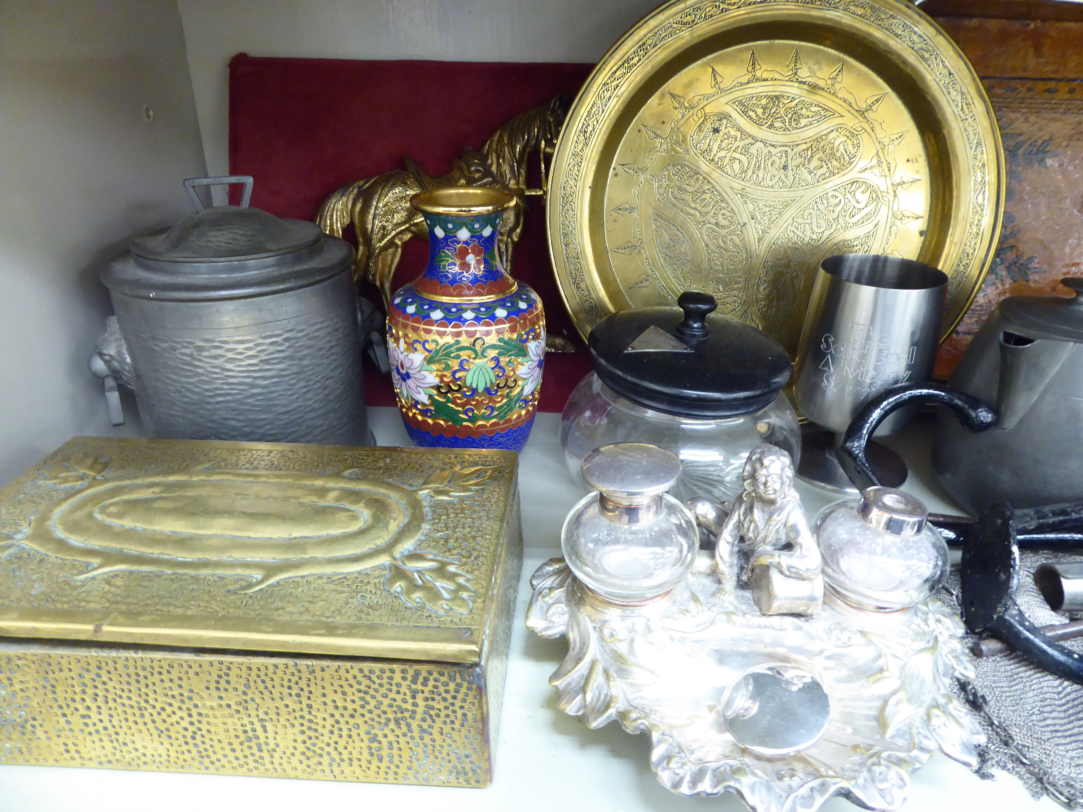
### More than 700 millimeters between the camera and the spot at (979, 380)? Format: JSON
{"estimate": false}

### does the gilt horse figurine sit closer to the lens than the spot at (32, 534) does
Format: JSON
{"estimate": false}

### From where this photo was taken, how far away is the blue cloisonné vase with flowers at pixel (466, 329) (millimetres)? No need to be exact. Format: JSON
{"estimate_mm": 512}

